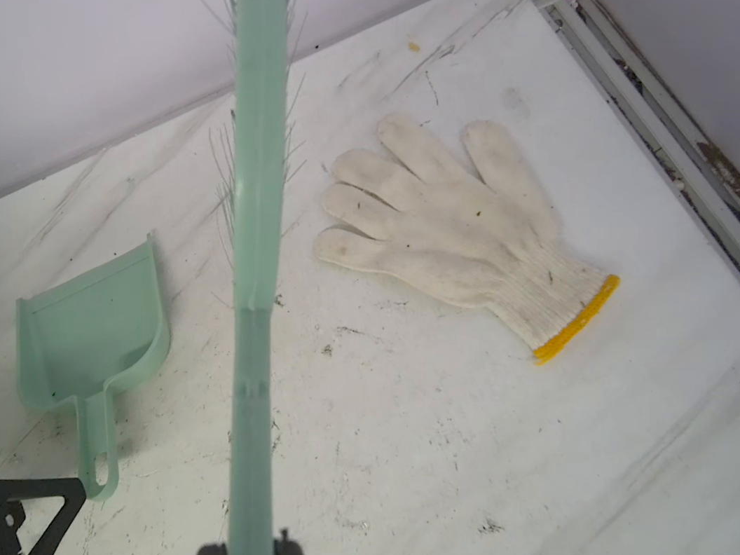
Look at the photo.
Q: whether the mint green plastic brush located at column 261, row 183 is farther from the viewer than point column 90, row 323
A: nope
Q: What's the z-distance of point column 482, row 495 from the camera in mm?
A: approximately 321 millimeters
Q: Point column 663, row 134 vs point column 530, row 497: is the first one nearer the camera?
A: nope
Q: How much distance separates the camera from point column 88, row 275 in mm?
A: approximately 394 millimeters
